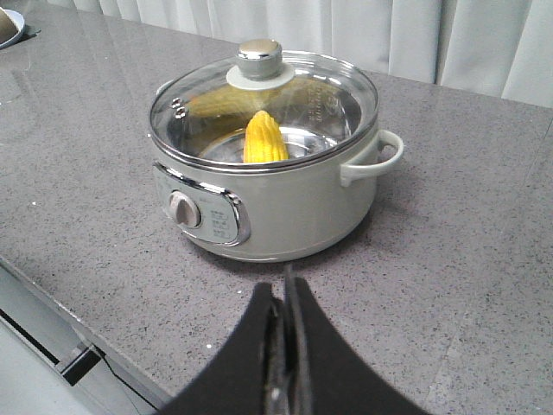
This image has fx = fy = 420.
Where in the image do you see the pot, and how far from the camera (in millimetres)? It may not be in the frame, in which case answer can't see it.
column 269, row 164, 358 mm
